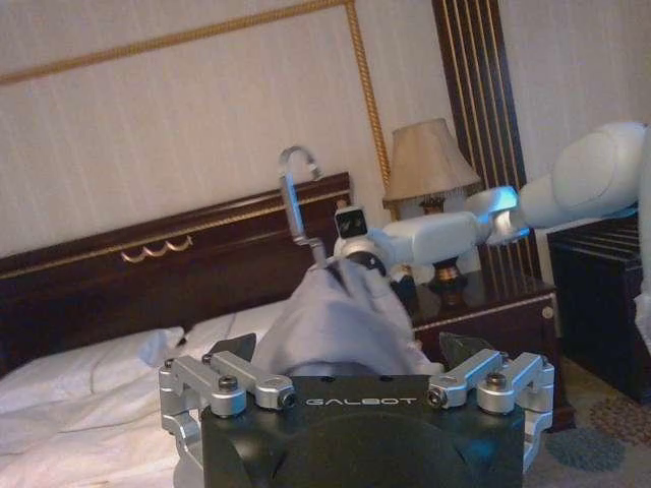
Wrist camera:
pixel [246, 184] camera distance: 1.91 m
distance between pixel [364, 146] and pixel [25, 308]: 1.75 m
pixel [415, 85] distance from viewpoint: 1.87 m
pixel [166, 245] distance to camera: 1.84 m
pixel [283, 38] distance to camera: 1.81 m
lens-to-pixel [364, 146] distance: 1.90 m
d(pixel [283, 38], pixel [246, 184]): 0.69 m
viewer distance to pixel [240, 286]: 1.89 m
